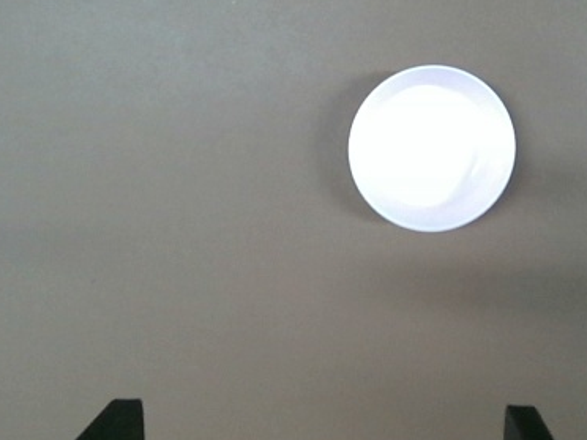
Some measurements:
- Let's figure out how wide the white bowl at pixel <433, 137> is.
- Around 12.3 cm.
